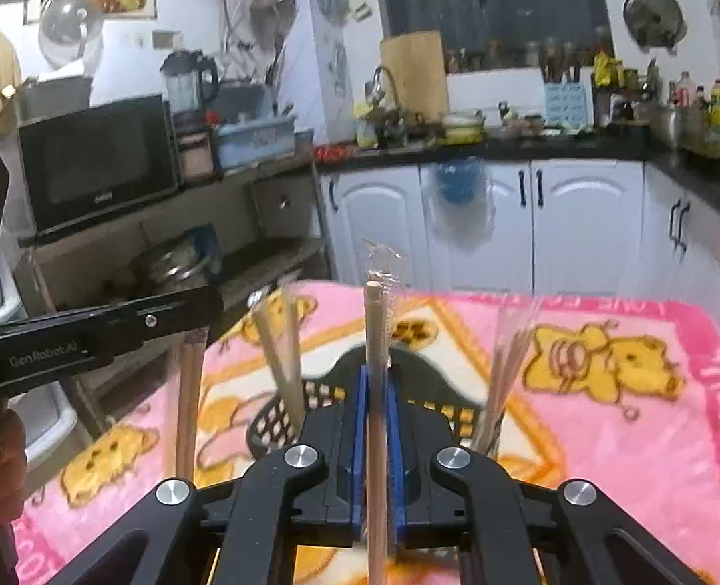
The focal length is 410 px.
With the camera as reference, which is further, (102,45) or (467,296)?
(102,45)

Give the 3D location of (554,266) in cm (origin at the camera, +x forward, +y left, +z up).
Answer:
(138.6, -71.0, 9.0)

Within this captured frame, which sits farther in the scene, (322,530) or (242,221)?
(242,221)

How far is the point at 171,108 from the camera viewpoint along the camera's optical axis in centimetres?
108.8

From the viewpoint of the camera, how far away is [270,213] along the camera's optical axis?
181.6 cm

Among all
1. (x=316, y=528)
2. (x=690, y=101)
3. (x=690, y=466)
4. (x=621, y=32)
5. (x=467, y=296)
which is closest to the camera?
(x=316, y=528)

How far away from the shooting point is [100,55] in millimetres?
1035

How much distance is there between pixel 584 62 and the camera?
1437mm

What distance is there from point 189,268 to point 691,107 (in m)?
1.691

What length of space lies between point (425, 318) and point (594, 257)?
3.251 feet

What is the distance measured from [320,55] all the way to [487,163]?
102.5 centimetres

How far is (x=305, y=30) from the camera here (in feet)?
5.418

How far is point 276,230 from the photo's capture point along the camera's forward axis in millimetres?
1840

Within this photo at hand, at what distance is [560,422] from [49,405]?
1.073m

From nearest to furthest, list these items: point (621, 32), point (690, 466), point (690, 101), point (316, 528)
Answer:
point (316, 528)
point (690, 466)
point (690, 101)
point (621, 32)

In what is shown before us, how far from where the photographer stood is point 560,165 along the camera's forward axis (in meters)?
1.221

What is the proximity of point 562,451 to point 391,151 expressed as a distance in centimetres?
133.5

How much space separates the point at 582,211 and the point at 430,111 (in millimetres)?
924

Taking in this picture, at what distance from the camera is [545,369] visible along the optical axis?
0.467 m

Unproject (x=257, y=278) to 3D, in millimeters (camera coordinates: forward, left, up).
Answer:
(1393, 355, 46)

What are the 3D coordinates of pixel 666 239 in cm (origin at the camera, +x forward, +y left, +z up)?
(90.0, -85.0, 13.9)

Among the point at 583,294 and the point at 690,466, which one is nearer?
the point at 690,466

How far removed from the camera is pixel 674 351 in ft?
1.407
